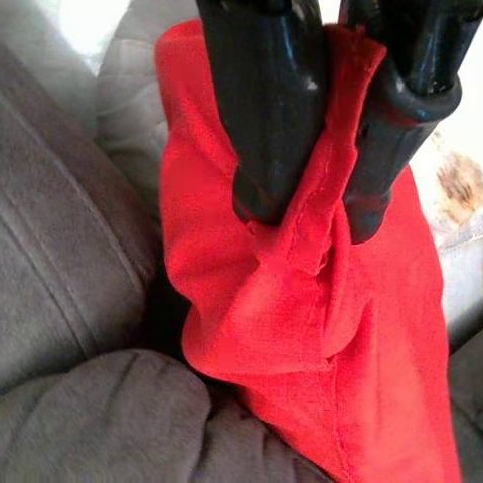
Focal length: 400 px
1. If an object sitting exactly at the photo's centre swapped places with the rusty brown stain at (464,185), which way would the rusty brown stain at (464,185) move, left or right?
left
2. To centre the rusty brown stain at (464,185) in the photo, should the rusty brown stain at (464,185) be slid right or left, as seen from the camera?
left
